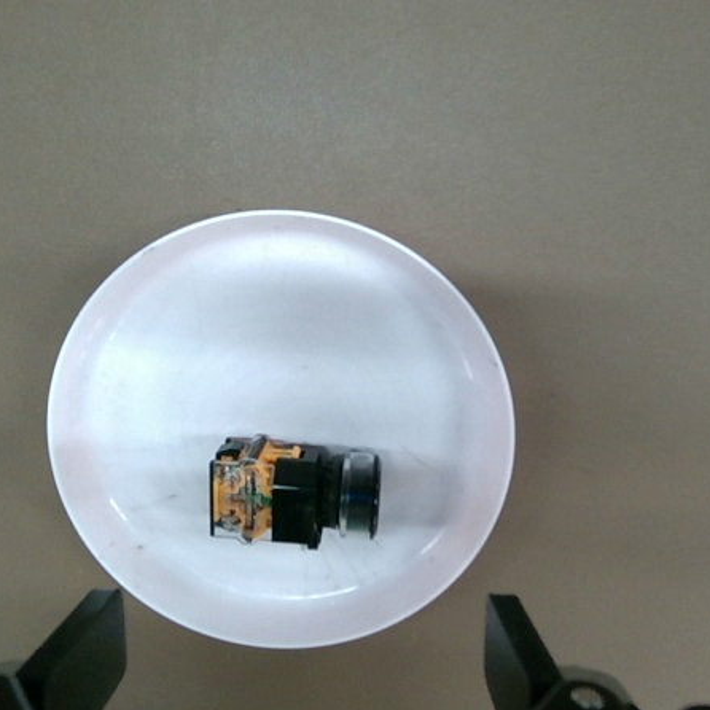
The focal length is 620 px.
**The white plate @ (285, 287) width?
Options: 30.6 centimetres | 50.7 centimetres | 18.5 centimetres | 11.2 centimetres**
18.5 centimetres

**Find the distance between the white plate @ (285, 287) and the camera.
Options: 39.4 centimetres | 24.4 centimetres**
24.4 centimetres

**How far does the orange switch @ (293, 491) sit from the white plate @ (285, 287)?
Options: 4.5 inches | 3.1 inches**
3.1 inches

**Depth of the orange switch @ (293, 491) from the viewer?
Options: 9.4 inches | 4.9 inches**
9.4 inches

